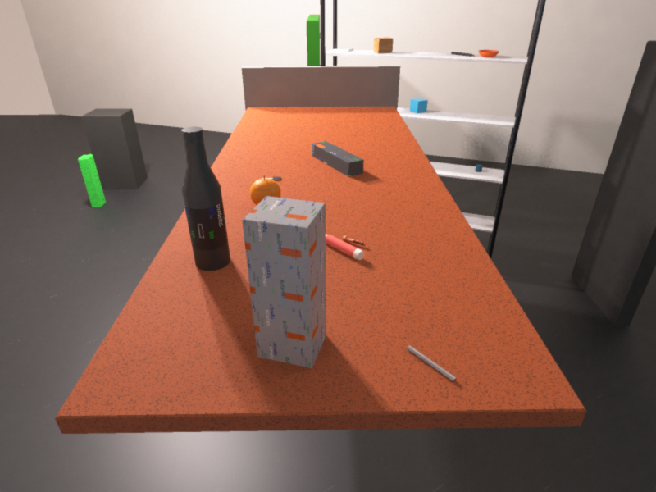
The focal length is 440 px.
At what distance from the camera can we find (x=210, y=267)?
742mm

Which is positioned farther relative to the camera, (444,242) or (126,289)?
(126,289)

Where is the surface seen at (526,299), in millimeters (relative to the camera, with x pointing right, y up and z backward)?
(917, -248, -2040)

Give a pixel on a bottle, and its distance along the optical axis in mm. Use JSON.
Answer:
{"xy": [203, 205], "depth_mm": 686}

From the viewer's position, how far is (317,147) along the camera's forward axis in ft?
3.99

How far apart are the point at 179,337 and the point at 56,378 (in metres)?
1.36

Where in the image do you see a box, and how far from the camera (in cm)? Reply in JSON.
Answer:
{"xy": [287, 278], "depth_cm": 49.3}

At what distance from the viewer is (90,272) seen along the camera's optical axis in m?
2.25

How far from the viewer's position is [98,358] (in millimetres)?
569

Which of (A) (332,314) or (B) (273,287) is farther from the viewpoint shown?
(A) (332,314)

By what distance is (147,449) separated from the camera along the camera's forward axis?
138.2 centimetres

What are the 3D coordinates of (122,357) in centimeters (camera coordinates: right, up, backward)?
(-26.5, -14.4, -57.0)

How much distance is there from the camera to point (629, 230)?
1.78 m

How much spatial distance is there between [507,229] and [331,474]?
1868 millimetres

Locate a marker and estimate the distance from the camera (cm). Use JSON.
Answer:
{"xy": [344, 247], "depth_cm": 78.3}

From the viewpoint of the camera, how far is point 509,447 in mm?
1384

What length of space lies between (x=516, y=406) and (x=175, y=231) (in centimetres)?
66.4

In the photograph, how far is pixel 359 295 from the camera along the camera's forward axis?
684 mm

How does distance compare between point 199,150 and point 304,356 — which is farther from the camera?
point 199,150

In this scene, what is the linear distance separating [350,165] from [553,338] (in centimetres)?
126.2
